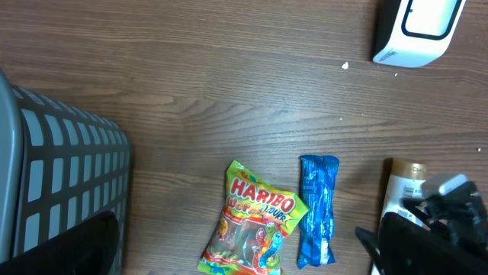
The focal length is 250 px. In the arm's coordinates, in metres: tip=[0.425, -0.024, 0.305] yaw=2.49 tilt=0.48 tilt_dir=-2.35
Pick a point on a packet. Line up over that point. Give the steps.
Packet: at (263, 211)
Where the gripper would land: (231, 162)
Gap right in the picture ≈ 0.049 m
Gap up in the picture ≈ -0.071 m
Picture right, in the arm's axes = (cos(yaw), sin(yaw)) = (cos(2.49), sin(2.49)) = (-0.795, 0.606)
Picture up, in the arm's axes = (-sin(yaw), cos(yaw)) = (-0.606, -0.795)
Move = gap right * picture right + gap up * picture up = 0.049 * (-0.795, 0.606) + (-0.071) * (-0.606, -0.795) = (0.004, 0.086) m
New position = tip + move = (0.425, -0.024) + (0.004, 0.086) = (0.429, 0.062) m
Distance to move = sqrt(0.004^2 + 0.086^2) = 0.086 m
Already lined up (within 0.02 m)? 0.086 >= 0.02, so no
